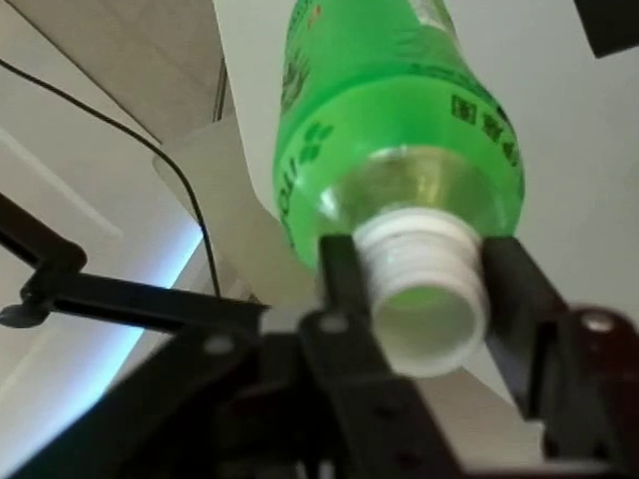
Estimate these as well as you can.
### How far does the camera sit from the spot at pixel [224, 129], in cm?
106.4

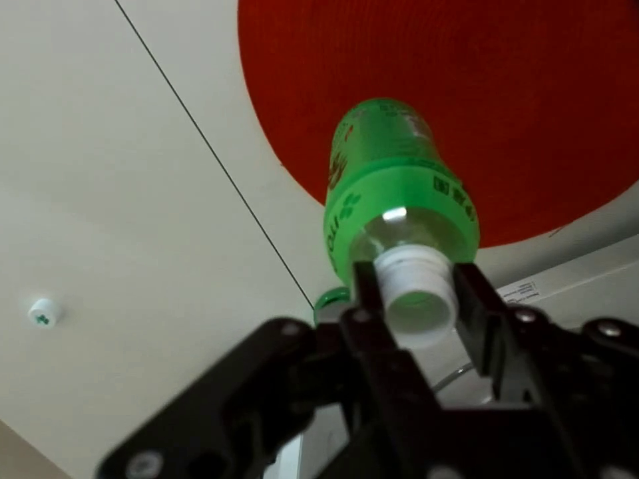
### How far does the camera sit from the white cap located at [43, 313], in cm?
52.1

